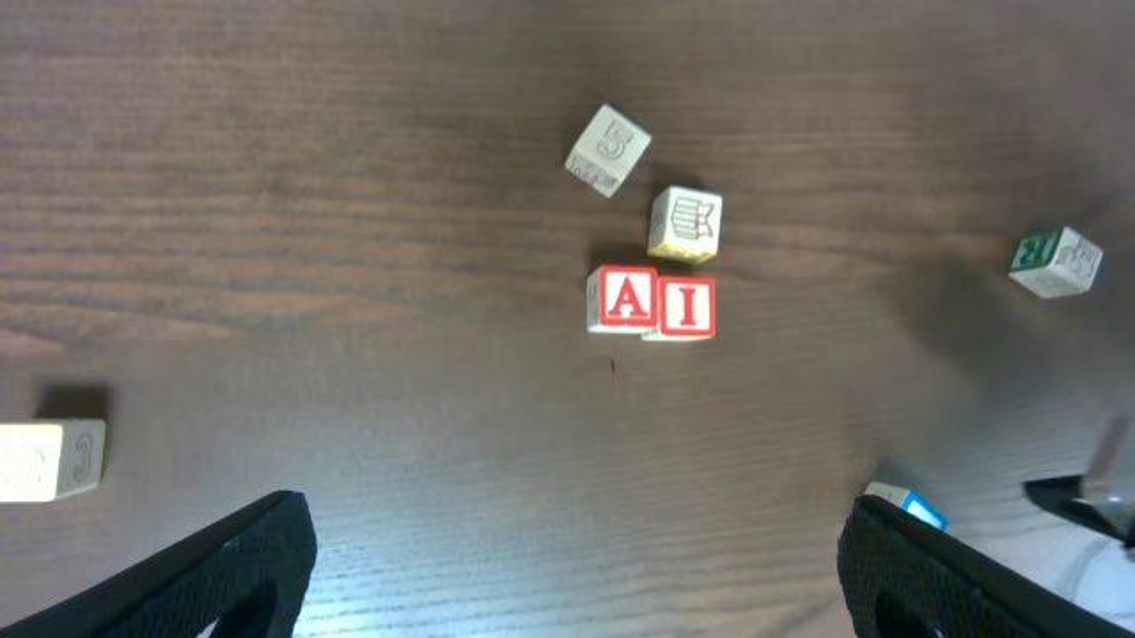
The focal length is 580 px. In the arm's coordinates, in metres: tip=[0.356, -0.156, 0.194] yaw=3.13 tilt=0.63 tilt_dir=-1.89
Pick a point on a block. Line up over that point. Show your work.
Block: pixel (1054, 266)
Where the gripper would land: (484, 439)
Gap right in the image ~ 0.328 m
Gap up in the image ~ 0.099 m
Image right, in the arm's axes = (cos(yaw), sin(yaw)) = (cos(3.13), sin(3.13)) = (-1.000, 0.012)
Image up, in the arm's axes = (-sin(yaw), cos(yaw)) = (-0.012, -1.000)
Move = gap right * image right + gap up * image up = 0.328 * (-1.000, 0.012) + 0.099 * (-0.012, -1.000) = (-0.329, -0.095) m
New position = tip + move = (0.356, -0.156) + (-0.329, -0.095) = (0.027, -0.251) m
Distance to move = sqrt((-0.329)**2 + (-0.095)**2) = 0.342 m
Lined up before moving (within 0.02 m)? 0.342 >= 0.02, so no
